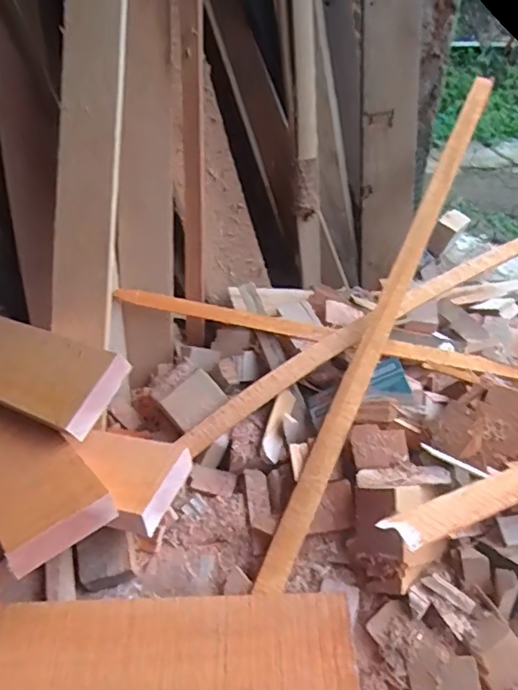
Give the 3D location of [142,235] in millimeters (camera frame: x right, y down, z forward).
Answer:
(-175, -166, 830)

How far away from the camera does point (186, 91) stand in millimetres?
805

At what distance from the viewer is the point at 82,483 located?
0.60 meters

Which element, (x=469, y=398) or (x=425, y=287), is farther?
(x=425, y=287)

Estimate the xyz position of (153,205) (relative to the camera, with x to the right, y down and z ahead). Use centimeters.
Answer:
(-15.8, -21.0, 82.8)

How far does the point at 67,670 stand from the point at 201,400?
34.5cm

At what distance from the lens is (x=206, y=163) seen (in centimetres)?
88.8

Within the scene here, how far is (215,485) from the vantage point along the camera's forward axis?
28.72 inches

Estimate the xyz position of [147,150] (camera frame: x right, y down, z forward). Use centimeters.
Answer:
(-16.1, -28.1, 79.3)

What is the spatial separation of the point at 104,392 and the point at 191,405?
136 mm

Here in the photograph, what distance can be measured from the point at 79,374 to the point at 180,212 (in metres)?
0.32

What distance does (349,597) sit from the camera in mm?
608

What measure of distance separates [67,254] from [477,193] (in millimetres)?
1586

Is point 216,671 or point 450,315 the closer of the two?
point 216,671

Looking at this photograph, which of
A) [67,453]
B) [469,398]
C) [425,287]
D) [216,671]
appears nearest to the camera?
[216,671]

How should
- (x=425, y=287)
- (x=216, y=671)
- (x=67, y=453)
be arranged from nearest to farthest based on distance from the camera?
(x=216, y=671) < (x=67, y=453) < (x=425, y=287)

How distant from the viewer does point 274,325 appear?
824 mm

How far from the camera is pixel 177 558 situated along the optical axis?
2.218 ft

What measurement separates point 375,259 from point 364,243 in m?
0.04

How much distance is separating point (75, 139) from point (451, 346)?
0.62 meters

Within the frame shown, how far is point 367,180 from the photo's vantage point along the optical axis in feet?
3.34

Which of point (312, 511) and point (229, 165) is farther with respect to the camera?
point (229, 165)

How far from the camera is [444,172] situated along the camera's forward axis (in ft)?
3.00
